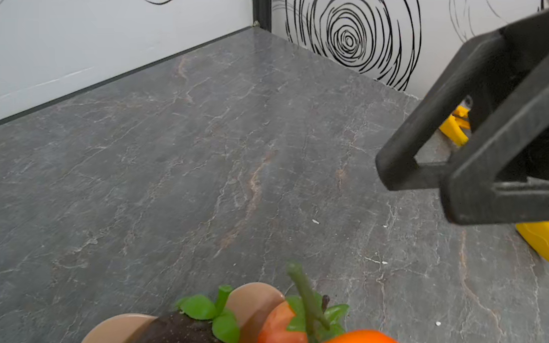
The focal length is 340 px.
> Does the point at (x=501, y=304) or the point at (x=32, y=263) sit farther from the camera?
point at (x=32, y=263)
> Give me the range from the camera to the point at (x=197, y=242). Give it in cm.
36.6
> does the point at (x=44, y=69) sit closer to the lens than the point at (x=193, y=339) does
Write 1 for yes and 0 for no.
0
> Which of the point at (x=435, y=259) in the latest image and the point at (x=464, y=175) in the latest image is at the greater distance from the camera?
point at (x=435, y=259) in the latest image
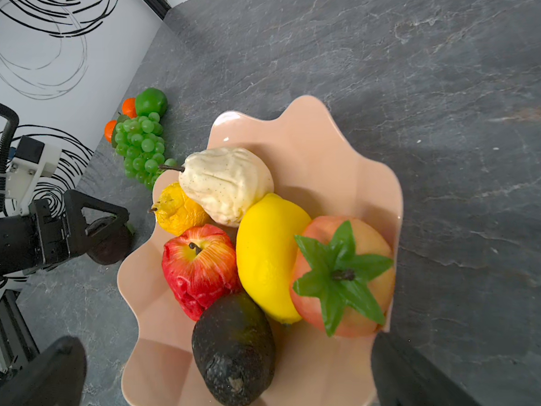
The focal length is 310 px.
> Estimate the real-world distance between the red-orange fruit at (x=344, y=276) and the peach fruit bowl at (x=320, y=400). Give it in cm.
8.2
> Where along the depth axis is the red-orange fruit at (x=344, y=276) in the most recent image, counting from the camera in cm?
14.2
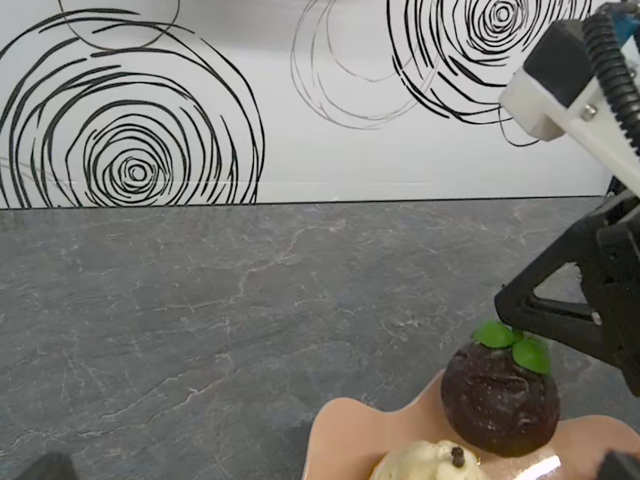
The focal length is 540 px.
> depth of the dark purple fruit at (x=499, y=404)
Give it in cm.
28.9
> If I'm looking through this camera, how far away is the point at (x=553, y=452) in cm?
34.5
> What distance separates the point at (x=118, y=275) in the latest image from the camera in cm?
50.5
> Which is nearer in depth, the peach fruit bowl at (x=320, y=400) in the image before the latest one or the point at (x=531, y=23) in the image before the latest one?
peach fruit bowl at (x=320, y=400) in the image before the latest one
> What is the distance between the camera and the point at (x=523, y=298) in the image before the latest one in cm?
19.6
